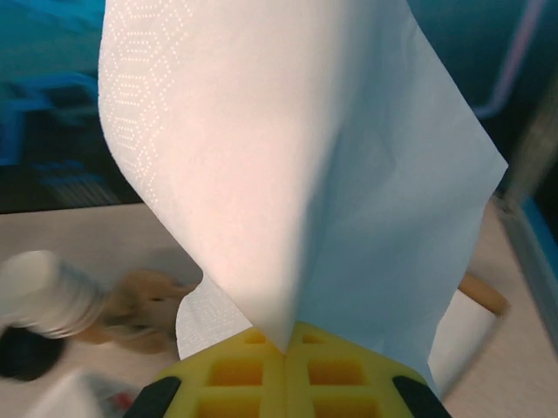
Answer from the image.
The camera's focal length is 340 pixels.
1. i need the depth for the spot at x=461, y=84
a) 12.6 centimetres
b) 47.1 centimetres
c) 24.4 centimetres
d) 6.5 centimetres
b) 47.1 centimetres
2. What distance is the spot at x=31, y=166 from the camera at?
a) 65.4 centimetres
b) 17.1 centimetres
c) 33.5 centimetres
a) 65.4 centimetres
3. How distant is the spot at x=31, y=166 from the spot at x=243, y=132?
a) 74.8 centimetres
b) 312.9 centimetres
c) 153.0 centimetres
a) 74.8 centimetres
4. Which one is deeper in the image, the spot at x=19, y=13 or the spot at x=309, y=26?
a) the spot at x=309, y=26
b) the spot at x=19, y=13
b) the spot at x=19, y=13
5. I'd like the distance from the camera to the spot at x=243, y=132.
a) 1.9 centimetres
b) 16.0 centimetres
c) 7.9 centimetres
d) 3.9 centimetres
c) 7.9 centimetres
